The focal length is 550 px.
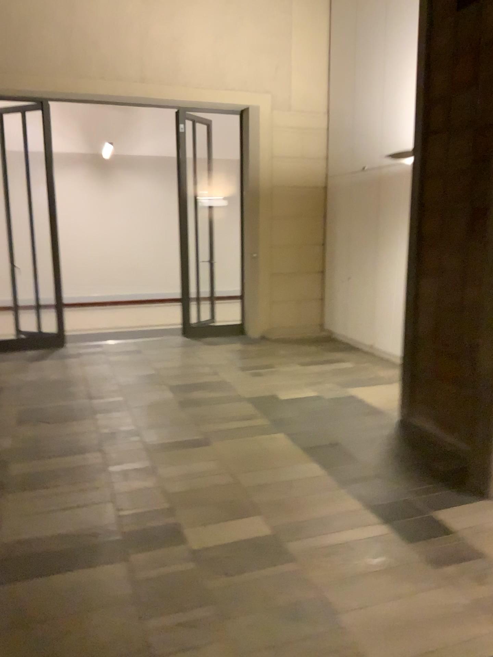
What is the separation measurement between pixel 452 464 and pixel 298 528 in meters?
1.32

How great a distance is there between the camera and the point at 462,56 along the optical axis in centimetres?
365

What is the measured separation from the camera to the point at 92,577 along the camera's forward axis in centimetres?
248

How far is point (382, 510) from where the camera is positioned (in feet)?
10.0

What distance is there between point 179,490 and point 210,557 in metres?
0.71

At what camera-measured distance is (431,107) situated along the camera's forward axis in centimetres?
399

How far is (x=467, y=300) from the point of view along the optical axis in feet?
12.0

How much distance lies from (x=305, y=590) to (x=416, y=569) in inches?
21.5

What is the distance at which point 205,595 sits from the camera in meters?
2.36

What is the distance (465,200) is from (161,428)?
274 centimetres

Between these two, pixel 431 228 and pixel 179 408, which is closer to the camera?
pixel 431 228

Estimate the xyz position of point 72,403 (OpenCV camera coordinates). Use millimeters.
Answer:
(-1535, 722, 4871)

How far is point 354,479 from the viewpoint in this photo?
3422 mm

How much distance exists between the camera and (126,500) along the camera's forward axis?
10.4ft

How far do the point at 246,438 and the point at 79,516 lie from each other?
142 cm

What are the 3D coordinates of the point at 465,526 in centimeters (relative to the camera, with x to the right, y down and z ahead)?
(116, 108, 290)

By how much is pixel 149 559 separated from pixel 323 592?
0.83m

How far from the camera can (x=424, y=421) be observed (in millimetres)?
4246

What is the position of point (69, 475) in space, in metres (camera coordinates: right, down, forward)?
(-1.12, 0.98, 3.51)
